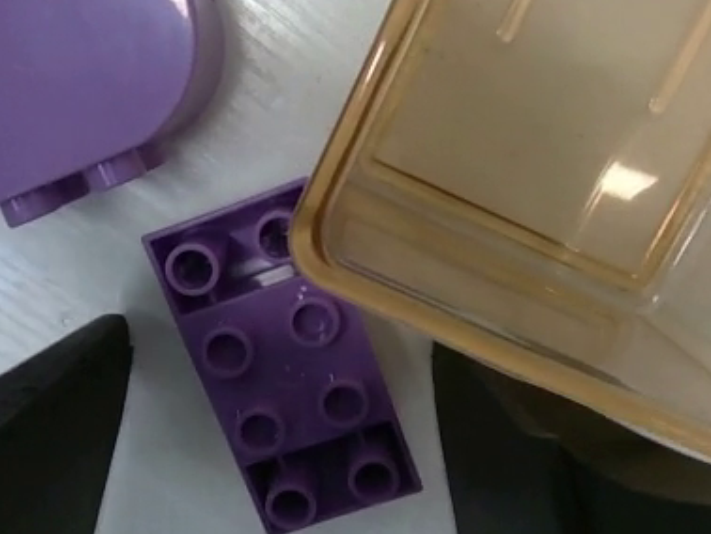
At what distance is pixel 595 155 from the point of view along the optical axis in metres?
0.14

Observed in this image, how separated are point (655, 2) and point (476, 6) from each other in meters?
0.03

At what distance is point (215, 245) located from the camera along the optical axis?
126 millimetres

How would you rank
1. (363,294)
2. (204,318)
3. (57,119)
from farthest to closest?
(204,318) → (57,119) → (363,294)

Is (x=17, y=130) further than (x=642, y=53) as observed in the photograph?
No

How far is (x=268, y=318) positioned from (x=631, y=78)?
8.2 centimetres

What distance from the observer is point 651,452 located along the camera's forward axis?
84 millimetres

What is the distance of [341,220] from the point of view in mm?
145

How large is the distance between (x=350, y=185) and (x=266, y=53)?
0.03 meters

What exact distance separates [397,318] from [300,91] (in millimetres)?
67

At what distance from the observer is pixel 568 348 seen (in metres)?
0.15

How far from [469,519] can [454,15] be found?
0.09 m

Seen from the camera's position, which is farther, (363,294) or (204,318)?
(204,318)

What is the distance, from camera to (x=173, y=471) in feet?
0.52

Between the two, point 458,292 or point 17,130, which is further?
point 458,292

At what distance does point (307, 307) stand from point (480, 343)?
4.7cm

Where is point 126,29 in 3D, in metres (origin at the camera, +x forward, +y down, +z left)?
(0.106, -0.035, 0.034)

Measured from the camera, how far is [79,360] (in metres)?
0.12

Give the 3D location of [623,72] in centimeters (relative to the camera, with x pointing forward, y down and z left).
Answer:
(14.1, -3.7, -5.0)

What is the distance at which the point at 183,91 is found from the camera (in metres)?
0.11

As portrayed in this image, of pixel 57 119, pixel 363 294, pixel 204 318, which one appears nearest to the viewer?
pixel 363 294

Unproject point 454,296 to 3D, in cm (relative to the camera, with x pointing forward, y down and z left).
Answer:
(15.1, 0.6, -2.0)

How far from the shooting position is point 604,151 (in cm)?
14.5
